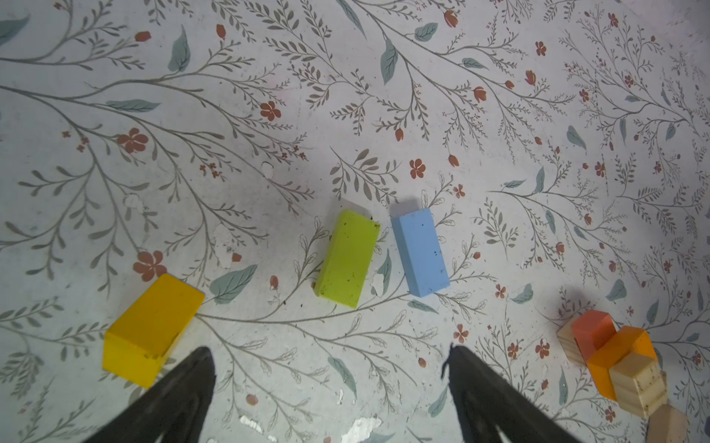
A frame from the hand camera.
Question: Planning a pinch grasp on the wood block near x=348, y=258: how wide is it? (Unit: mm)
Answer: ~32 millimeters

